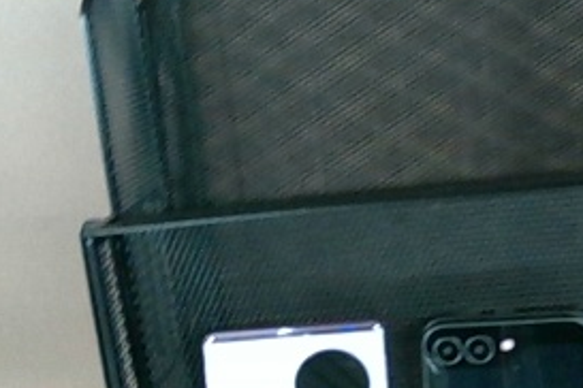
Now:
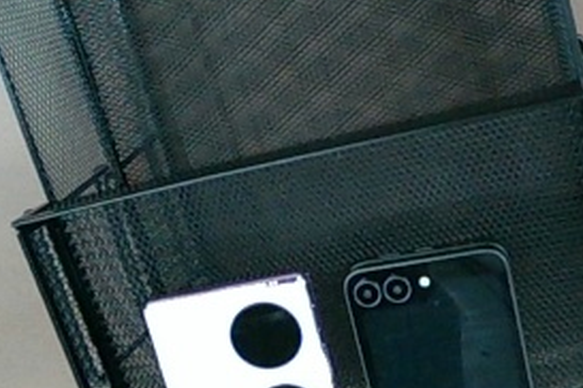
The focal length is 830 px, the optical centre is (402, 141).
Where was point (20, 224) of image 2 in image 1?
[90, 235]
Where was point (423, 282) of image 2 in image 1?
[507, 345]
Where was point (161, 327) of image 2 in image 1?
[219, 364]
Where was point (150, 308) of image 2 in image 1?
[211, 342]
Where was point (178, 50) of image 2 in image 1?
[230, 76]
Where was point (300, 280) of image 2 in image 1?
[377, 329]
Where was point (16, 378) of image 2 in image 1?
out of view
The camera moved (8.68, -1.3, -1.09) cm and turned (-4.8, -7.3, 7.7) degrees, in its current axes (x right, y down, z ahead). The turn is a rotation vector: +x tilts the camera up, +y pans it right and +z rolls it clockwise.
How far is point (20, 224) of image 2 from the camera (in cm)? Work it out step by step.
Same point in image 1: (90, 235)
Lens distortion: small
Without the rotation = (90, 235) rotated by (4.8, 7.3, -7.7) degrees = (217, 195)
Parallax in x = 217 - 20 = 197 px
Pixels from centre = 217 - 402 = -185 px
Depth = (focal length * move right - pixels from centre * move ahead) / parallax = (830 * 8.68 - (-185) * (-1.09)) / 197 = (7204.4 - 201.65) / 197 = 7002.75 / 197 = 35.5 cm
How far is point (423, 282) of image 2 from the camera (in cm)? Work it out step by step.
Same point in image 1: (507, 345)
Lens distortion: small
Without the rotation = (507, 345) rotated by (4.8, 7.3, -7.7) degrees = (636, 254)
Parallax in x = 636 - 423 = 213 px
Pixels from centre = 636 - 402 = 234 px
Depth = (focal length * move right - pixels from centre * move ahead) / parallax = (830 * 8.68 - 234 * (-1.09)) / 213 = (7204.4 - (-255.06)) / 213 = 7459.46 / 213 = 35.0 cm
